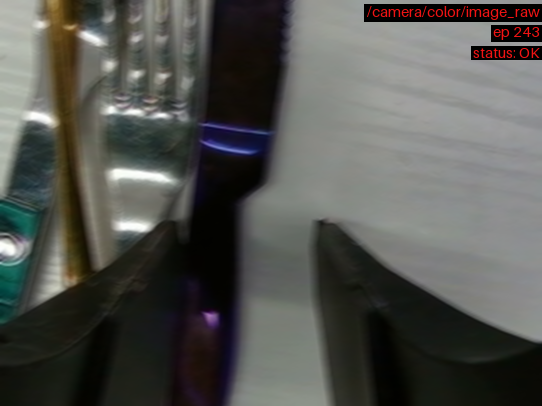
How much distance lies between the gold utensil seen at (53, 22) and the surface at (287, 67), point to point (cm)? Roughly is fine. 6 centimetres
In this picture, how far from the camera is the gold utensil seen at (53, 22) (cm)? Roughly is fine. 13 centimetres
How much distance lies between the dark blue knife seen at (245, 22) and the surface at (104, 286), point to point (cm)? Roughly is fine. 7 centimetres
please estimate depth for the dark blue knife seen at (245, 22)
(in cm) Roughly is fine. 14 centimetres
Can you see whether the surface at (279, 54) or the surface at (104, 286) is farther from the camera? the surface at (279, 54)
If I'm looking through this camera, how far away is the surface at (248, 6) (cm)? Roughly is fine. 14 centimetres
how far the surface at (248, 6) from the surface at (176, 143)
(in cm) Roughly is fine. 4 centimetres
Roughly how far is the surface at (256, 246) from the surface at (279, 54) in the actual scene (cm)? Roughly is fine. 5 centimetres
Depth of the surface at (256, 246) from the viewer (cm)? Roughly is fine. 16 centimetres
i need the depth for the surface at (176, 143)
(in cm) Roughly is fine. 14 centimetres
